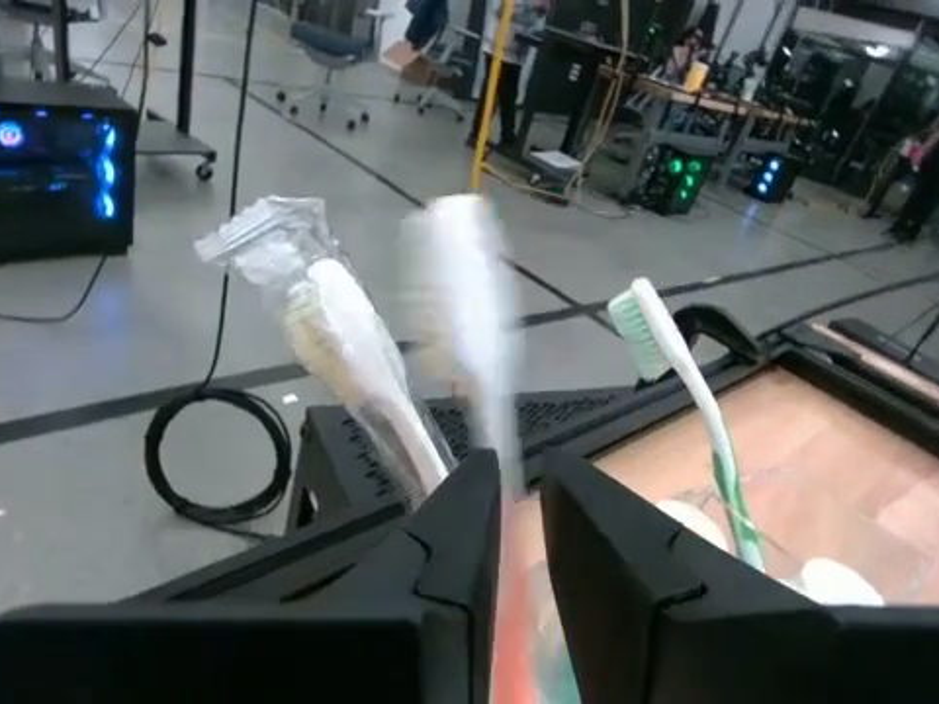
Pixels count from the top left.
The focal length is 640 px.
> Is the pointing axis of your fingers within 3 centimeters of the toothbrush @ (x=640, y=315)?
no
